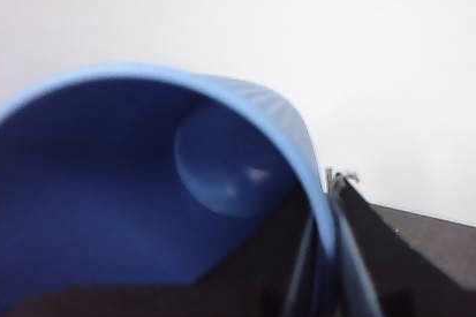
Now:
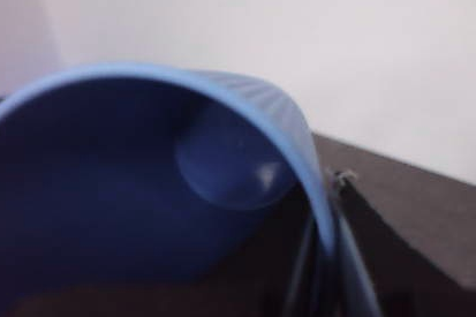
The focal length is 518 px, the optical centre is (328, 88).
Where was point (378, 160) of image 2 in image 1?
hidden
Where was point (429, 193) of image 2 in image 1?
hidden
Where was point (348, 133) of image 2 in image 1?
hidden
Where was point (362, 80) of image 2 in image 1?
hidden
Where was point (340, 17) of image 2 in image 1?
[262, 62]
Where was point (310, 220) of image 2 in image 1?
on the gripper
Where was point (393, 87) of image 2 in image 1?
[315, 122]
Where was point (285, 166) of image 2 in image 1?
moved
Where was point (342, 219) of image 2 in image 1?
on the gripper
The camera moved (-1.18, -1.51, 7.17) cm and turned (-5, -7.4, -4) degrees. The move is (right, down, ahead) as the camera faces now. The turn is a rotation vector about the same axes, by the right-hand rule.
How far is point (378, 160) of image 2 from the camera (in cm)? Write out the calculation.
Same point in image 1: hidden, so can't triangulate
Estimated depth ≈ 92.1 cm
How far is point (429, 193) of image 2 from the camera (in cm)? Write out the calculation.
Same point in image 1: hidden, so can't triangulate
Estimated depth ≈ 83.3 cm
